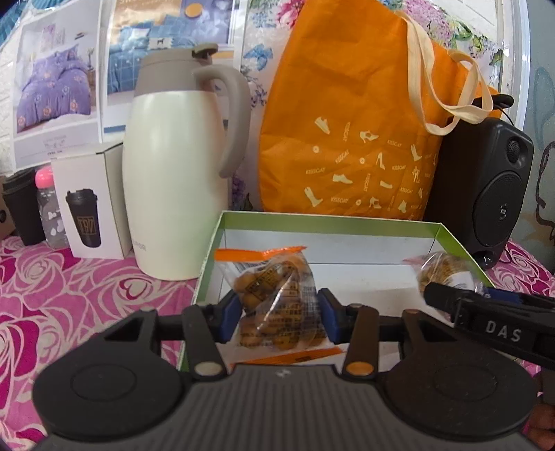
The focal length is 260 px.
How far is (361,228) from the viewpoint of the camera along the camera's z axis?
286mm

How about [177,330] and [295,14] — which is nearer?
[177,330]

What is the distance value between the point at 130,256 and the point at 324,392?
324 millimetres

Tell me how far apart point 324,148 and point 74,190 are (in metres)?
0.308

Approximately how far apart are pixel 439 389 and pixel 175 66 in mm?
289

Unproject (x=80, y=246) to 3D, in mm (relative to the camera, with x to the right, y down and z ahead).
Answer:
(-278, 21, 268)

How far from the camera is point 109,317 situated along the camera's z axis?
0.655 ft

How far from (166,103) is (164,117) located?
13 mm

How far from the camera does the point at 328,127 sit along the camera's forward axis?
0.874 ft

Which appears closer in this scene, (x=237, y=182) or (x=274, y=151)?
(x=274, y=151)

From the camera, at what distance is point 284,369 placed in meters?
0.060

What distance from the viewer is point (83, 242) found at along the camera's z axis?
26.7 cm

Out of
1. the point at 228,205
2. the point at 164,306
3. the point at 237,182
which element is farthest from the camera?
the point at 237,182

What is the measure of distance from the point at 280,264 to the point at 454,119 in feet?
1.009

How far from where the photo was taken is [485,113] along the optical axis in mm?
205

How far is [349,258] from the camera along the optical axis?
0.306 m

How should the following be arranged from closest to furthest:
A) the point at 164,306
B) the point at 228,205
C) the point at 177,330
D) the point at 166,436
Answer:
the point at 166,436
the point at 177,330
the point at 164,306
the point at 228,205

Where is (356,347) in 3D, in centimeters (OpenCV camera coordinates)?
(2.1, 3.5, 7.0)

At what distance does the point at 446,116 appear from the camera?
268mm

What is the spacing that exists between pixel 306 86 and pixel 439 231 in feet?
0.775

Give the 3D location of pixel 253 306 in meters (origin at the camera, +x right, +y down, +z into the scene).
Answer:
(-0.016, 0.038, 0.127)

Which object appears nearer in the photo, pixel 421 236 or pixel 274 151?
pixel 274 151

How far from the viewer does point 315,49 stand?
197mm
